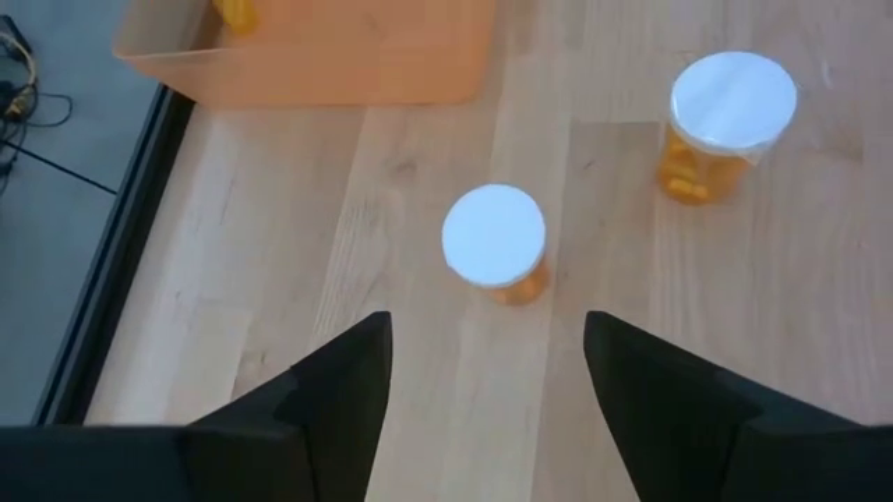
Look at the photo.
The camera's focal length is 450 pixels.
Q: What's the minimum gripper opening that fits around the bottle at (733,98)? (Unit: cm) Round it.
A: 4 cm
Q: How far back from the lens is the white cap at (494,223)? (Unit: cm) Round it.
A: 19 cm
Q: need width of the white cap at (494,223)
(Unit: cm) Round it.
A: 4 cm
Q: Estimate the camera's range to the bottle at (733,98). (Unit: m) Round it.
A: 0.18 m
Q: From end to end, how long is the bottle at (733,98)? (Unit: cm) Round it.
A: 7 cm
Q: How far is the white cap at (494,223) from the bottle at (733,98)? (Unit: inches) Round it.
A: 4 in
